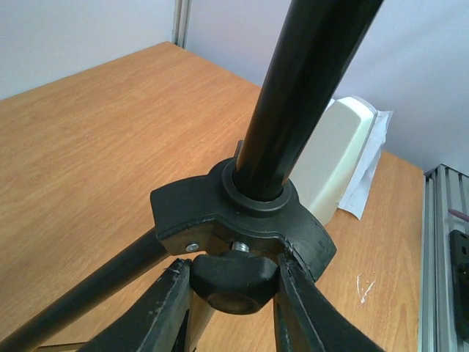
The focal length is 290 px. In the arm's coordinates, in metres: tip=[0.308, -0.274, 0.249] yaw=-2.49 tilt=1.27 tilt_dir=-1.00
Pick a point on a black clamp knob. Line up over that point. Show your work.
Black clamp knob: at (233, 282)
Going straight down, the gripper lands at: (234, 275)
Gap right in the image ≈ -0.003 m
Gap up in the image ≈ -0.008 m
Image right, in the arm's axes = (cos(yaw), sin(yaw)) = (cos(-2.49), sin(-2.49)) = (-0.795, -0.606)
Image up, in the arm's axes = (-sin(yaw), cos(yaw)) = (0.606, -0.795)
Move = gap right × image right + gap up × image up = -0.003 × (-0.795, -0.606) + (-0.008) × (0.606, -0.795) = (-0.002, 0.008) m
Target = tip + move = (0.308, -0.274) + (-0.002, 0.008) = (0.306, -0.266) m
Distance to move = √((-0.002)² + 0.008²) = 0.008 m
Lined up before the move (within 0.02 m)? 0.008 < 0.02, so yes
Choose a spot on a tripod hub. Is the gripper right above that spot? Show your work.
Tripod hub: at (212, 213)
Going straight down, the gripper lands at: (234, 275)
Gap right in the image ≈ -0.010 m
Gap up in the image ≈ 0.015 m
Image right, in the arm's axes = (cos(yaw), sin(yaw)) = (cos(-2.49), sin(-2.49)) = (-0.795, -0.606)
Image up, in the arm's axes = (-sin(yaw), cos(yaw)) = (0.606, -0.795)
Move = gap right × image right + gap up × image up = -0.010 × (-0.795, -0.606) + 0.015 × (0.606, -0.795) = (0.017, -0.006) m
Target = tip + move = (0.308, -0.274) + (0.017, -0.006) = (0.325, -0.280) m
Distance to move = √(0.017² + (-0.006)²) = 0.018 m
Lined up (within 0.02 m)? 0.018 < 0.02, so yes
